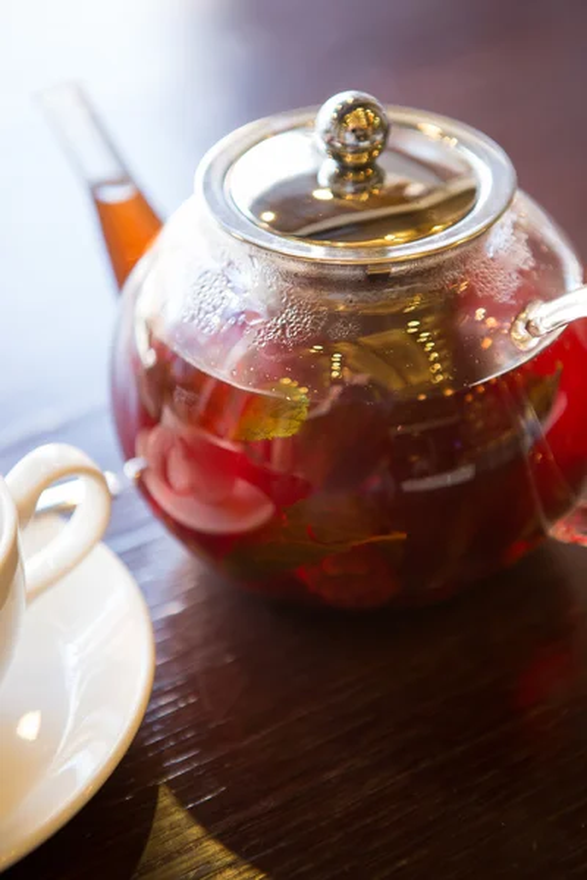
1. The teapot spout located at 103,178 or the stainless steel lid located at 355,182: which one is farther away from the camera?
The teapot spout
